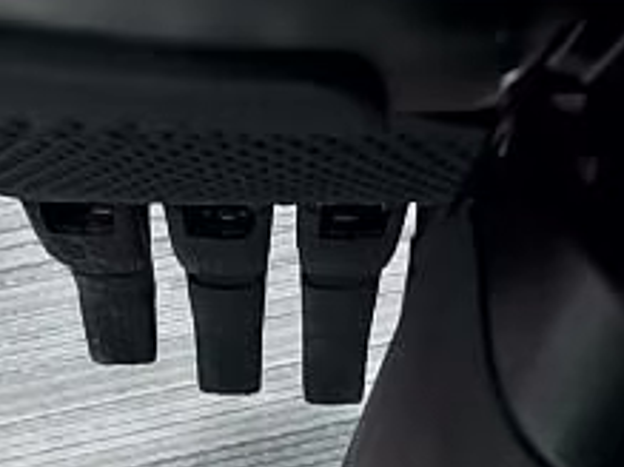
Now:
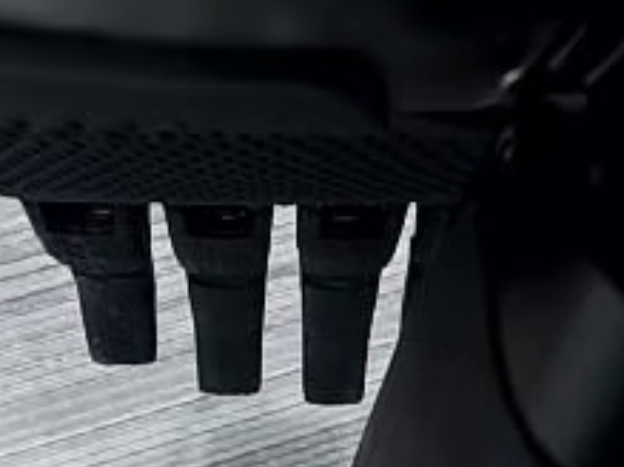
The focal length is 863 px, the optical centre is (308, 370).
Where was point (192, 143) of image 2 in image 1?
on the gripper
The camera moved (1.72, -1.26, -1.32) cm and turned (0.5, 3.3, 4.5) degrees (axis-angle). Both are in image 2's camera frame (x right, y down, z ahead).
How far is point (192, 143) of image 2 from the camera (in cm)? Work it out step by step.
Match in image 1: it moves with the camera, so can't triangulate
Depth ≈ 7.9 cm
